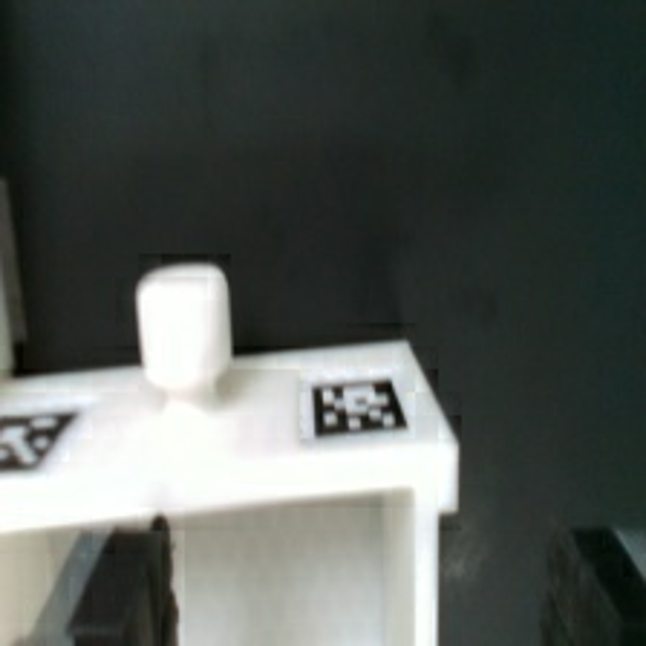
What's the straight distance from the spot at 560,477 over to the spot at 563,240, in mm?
42 mm.

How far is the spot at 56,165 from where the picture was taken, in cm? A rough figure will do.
12 cm.

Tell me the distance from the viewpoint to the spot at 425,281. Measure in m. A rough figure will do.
0.13 m.

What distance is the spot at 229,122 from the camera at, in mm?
120 mm.

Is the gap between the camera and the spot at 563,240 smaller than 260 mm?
Yes.

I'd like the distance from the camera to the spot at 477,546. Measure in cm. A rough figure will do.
14 cm.

